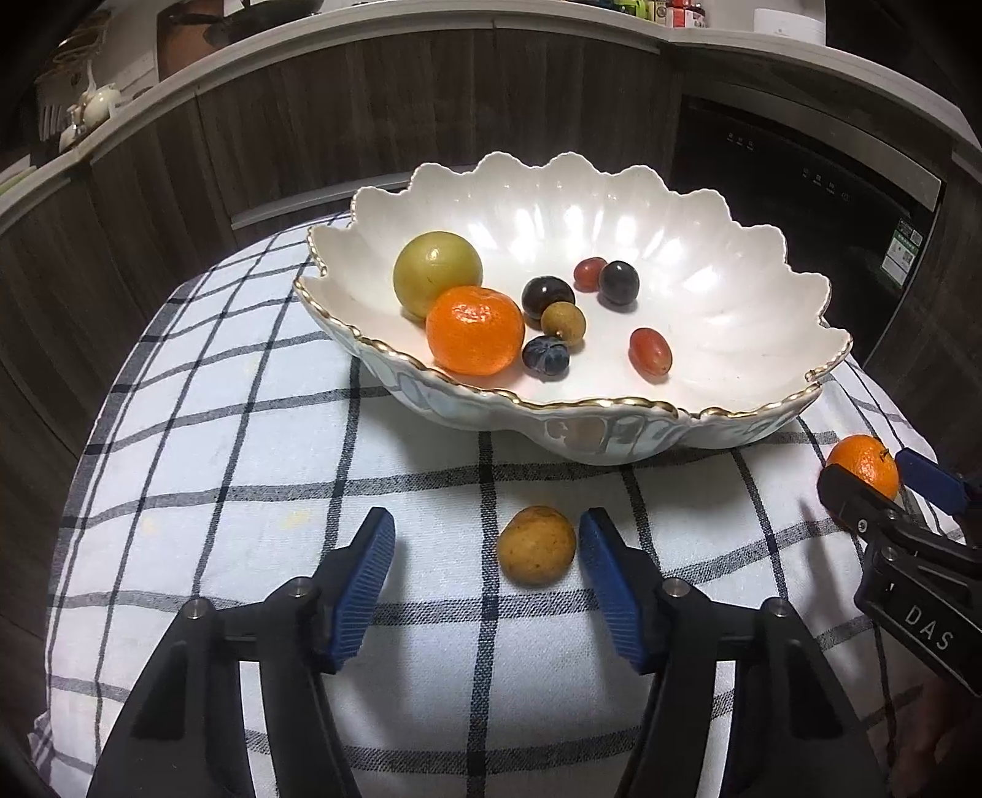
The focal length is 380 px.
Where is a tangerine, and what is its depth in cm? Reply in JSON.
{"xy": [475, 328], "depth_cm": 14.9}
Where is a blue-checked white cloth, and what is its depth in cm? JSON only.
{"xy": [240, 453], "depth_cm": 15.4}
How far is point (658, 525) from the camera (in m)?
0.13
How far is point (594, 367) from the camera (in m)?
0.18
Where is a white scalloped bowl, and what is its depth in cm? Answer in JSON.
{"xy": [752, 344], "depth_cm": 16.9}
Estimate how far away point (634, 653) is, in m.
0.06
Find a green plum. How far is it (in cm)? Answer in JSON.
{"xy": [437, 261], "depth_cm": 16.8}
